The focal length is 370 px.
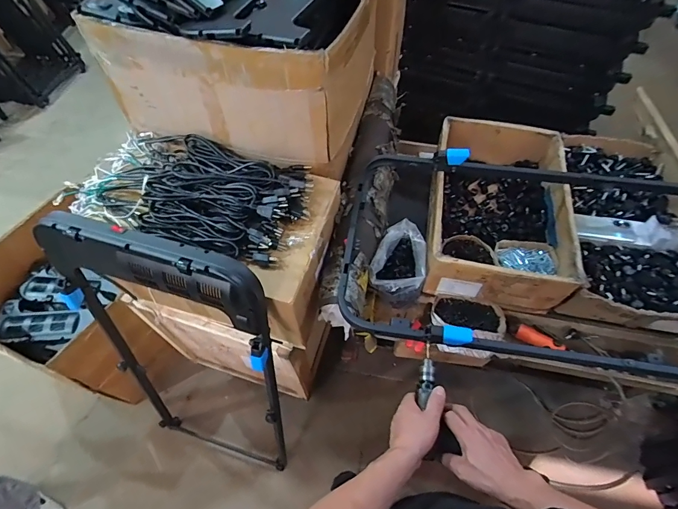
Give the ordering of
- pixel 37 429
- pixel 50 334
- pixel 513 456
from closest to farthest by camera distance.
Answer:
1. pixel 513 456
2. pixel 50 334
3. pixel 37 429

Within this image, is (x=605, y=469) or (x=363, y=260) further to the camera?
(x=605, y=469)

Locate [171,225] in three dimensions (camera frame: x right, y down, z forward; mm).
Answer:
(-369, -64, 820)

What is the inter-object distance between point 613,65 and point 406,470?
1819 mm

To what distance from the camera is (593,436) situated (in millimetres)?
1366

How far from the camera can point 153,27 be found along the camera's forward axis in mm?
759

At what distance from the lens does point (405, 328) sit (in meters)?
0.733

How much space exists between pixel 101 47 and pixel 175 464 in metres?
1.374

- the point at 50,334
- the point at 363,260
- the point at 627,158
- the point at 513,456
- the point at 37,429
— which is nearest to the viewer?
the point at 513,456

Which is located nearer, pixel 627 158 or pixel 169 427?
pixel 627 158

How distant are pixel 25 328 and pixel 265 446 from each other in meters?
0.958

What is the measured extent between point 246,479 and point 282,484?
0.451 feet

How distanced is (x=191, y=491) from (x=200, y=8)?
1523 mm

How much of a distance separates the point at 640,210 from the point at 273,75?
105.2 cm

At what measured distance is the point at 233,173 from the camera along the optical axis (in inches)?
33.19

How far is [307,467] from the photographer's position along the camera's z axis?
55.24 inches

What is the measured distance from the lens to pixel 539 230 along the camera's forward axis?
1047mm

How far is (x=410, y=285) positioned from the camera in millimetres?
912

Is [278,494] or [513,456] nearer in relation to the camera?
[513,456]

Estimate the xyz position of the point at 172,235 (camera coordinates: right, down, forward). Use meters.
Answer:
(-0.365, -0.042, 0.815)

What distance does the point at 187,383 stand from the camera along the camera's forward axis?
1.574m

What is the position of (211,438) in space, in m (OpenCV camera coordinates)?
(-0.485, 0.700, 1.423)

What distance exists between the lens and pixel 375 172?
984 mm
